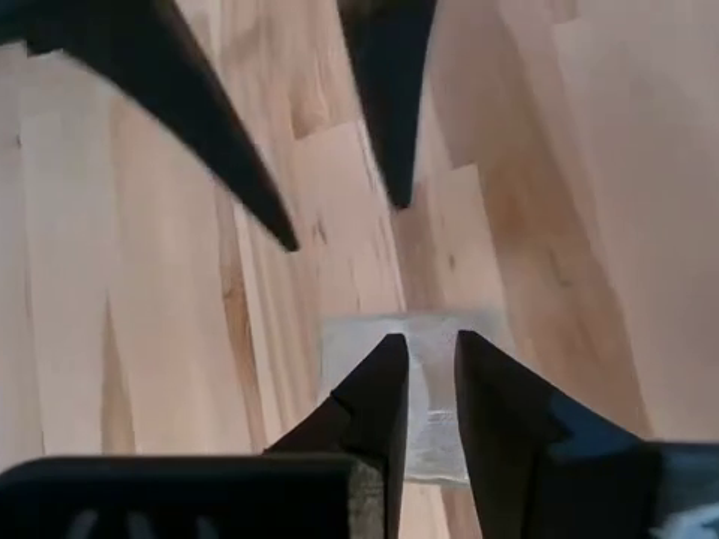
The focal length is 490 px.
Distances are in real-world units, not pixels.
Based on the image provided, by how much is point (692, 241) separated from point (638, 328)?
0.038 metres

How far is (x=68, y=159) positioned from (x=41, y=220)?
1.86 inches

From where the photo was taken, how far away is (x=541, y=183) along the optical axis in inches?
7.89

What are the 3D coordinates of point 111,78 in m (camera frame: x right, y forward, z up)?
(-0.048, 0.097, 0.037)

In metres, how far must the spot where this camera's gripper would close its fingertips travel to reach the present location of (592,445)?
0.053

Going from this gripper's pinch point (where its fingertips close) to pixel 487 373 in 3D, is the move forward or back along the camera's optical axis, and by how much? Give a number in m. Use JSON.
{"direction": "back", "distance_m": 0.028}

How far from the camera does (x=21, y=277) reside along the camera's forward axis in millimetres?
347

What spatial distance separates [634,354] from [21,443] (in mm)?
376

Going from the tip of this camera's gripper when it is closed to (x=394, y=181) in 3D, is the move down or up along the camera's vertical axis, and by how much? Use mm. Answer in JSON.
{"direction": "up", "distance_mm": 42}

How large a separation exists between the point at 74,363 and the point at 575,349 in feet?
0.982

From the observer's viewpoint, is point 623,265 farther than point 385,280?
No

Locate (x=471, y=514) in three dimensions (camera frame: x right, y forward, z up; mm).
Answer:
(48, 205, -105)

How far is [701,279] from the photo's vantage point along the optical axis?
0.173m

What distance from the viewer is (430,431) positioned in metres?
0.215

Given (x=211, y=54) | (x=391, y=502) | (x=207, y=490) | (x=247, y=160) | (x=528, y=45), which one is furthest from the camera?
(x=211, y=54)

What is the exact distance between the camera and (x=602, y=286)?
188 mm

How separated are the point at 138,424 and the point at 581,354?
0.812ft

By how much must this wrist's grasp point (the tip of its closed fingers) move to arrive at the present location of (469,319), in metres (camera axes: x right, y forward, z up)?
(0.032, 0.102, -0.003)

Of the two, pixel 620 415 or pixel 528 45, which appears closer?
pixel 620 415

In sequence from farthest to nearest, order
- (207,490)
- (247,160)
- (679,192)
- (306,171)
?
(306,171)
(679,192)
(247,160)
(207,490)

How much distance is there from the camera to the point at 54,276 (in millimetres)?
332

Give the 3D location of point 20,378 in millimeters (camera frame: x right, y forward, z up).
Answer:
(-231, 341, -74)

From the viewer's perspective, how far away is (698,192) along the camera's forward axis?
175mm

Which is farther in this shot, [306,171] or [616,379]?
[306,171]

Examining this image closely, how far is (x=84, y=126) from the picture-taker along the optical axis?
1.080ft

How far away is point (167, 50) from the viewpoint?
95mm

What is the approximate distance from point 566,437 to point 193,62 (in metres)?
0.096
